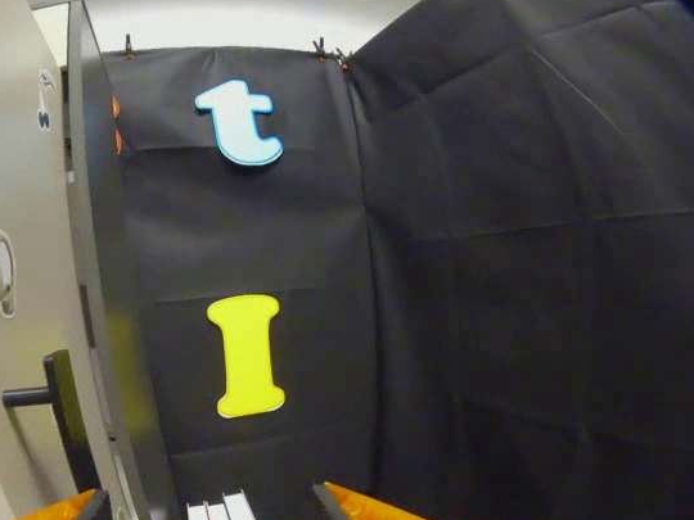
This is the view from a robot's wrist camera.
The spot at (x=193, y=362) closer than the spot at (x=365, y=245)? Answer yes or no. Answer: Yes
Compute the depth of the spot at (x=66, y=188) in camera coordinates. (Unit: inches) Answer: About 13.3 inches
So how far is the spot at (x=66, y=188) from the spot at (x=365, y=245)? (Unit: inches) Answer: About 32.4 inches
